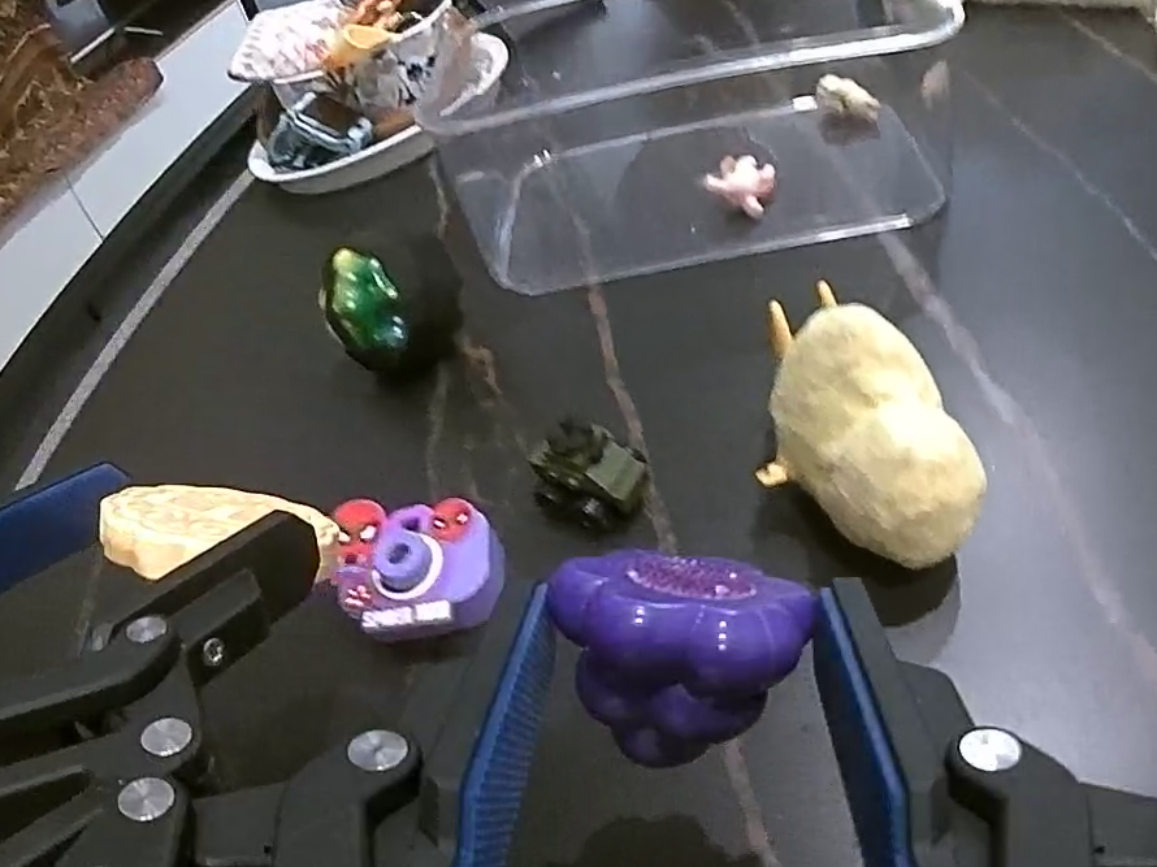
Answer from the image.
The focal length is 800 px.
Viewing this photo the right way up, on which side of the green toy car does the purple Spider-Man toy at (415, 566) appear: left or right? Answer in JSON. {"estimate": "left"}
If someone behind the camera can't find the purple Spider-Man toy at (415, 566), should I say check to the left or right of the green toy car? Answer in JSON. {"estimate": "left"}
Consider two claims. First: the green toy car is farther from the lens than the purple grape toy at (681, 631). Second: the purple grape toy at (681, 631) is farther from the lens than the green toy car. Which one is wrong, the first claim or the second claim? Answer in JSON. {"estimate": "the second claim"}
